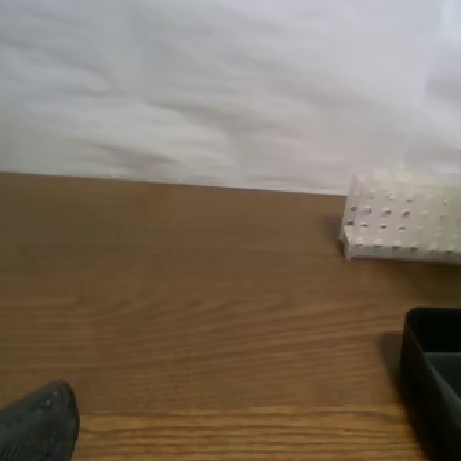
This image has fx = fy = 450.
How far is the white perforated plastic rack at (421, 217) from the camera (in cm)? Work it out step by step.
Physical span ~ 9.7 cm
Opposite edges: (420, 260), (425, 175)
Apparent span = sqrt((425 - 420)**2 + (260 - 175)**2) = 85 px
Distance = focal length * physical span / apparent span = 450 * 9.7 / 85 = 51.4 cm
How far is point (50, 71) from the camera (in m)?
0.535
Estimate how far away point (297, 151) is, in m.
0.624
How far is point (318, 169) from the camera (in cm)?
64.1
